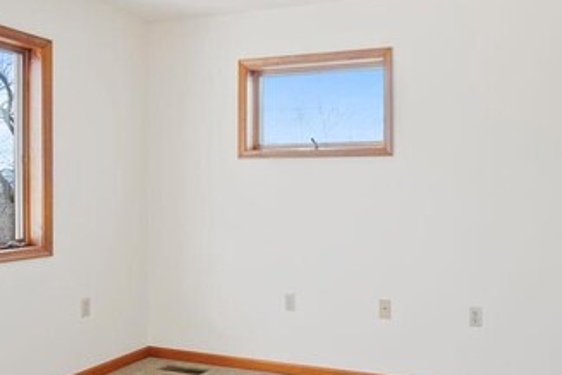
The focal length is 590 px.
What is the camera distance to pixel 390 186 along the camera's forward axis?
11.7 feet

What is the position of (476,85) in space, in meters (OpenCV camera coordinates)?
(1.14, -0.59, 3.34)

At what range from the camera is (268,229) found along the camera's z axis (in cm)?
395

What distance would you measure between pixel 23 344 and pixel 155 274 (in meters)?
1.12

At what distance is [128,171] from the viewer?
4.24 meters

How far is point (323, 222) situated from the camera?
378 cm

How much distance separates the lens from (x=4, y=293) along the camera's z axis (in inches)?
131

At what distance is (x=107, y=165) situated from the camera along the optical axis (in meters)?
4.07

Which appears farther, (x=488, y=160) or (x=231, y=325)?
(x=231, y=325)

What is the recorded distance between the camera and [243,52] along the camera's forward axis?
13.4 feet

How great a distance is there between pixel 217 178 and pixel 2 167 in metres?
1.29

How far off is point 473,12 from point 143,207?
2599 millimetres

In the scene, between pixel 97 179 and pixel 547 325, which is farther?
pixel 97 179

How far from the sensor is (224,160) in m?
4.13

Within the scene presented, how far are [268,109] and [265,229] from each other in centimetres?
83

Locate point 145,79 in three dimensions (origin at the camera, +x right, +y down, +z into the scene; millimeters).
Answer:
(-955, -761, 4408)

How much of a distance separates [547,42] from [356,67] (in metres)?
1.17

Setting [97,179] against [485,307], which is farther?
[97,179]

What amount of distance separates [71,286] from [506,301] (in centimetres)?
262

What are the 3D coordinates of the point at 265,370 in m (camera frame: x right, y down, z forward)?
(-0.10, 1.23, 3.90)

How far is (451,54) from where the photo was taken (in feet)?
11.2
